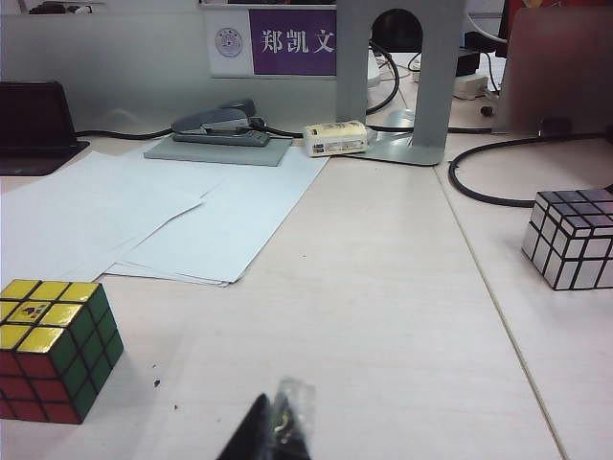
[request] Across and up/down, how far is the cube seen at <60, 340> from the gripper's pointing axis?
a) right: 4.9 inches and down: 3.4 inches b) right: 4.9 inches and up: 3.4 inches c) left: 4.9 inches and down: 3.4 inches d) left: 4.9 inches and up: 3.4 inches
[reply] c)
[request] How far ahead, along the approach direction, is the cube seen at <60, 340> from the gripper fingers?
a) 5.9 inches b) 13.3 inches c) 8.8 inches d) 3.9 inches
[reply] d)
